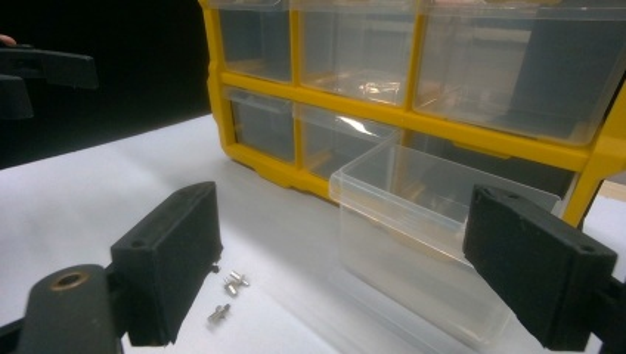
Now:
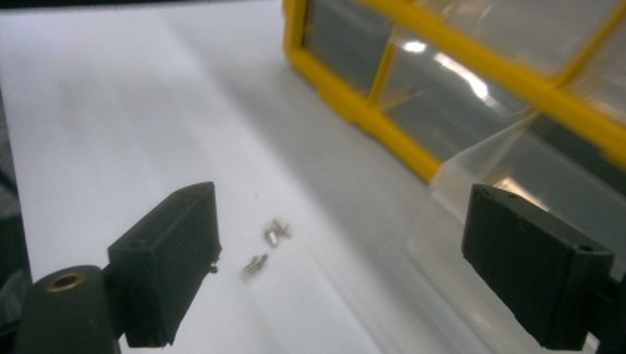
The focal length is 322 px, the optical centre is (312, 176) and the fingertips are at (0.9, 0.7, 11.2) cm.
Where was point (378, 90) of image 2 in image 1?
[300, 155]
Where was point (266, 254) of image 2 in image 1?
[228, 304]
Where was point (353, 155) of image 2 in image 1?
[295, 211]
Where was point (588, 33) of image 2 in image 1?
[407, 73]
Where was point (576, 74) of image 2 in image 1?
[411, 100]
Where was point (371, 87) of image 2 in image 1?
[294, 154]
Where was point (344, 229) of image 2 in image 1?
[295, 268]
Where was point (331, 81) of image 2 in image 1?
[265, 160]
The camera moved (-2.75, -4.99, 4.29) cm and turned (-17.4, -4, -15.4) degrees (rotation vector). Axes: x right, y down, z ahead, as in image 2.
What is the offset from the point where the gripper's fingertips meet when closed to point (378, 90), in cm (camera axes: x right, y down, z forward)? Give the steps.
Same point in image 1: (300, 155)
Lens distortion: small
With the camera's turn undone = (300, 155) rotated by (17.4, 4, 15.4) degrees = (343, 53)
Disparity in y = 53 − 90 = -37 px
Pixels from centre = 53 − 176 = -123 px
Depth = (focal length × move down − pixels from centre × move ahead) / disparity = (322 × (-4.99) − (-123) × 4.29) / (-37) = (-1606.78 − (-527.67)) / (-37) = -1079.11 / (-37) = 29.2 cm
Right of the camera = (x − centre x) × depth / focal length = (378 − 312) × 29.2 / 322 = 6.0 cm
Down from the camera = (y − centre y) × depth / focal length = (90 − 176) × 29.2 / 322 = -7.8 cm
Offset = (right, down, depth) − fingertips = (6.0, -7.8, 29.2) − (0.9, 0.7, 11.2) = (5.1, -8.5, 18.0) cm
Would the fingertips close on that exact spot? no
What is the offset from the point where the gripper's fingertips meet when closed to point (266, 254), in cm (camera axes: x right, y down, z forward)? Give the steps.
Same point in image 1: (228, 304)
Lens distortion: small
With the camera's turn undone = (228, 304) rotated by (17.4, 4, 15.4) degrees = (240, 179)
Disparity in y = 179 − 254 = -75 px
Pixels from centre = 179 − 176 = 3 px
Depth = (focal length × move down − pixels from centre × move ahead) / disparity = (322 × (-4.99) − 3 × 4.29) / (-75) = (-1606.78 − 12.87) / (-75) = -1619.65 / (-75) = 21.6 cm
Right of the camera = (x − centre x) × depth / focal length = (266 − 312) × 21.6 / 322 = -3.1 cm
Down from the camera = (y − centre y) × depth / focal length = (254 − 176) × 21.6 / 322 = 5.2 cm
Offset = (right, down, depth) − fingertips = (-3.1, 5.2, 21.6) − (0.9, 0.7, 11.2) = (-4.0, 4.5, 10.4) cm
Would the fingertips close on that exact spot? no
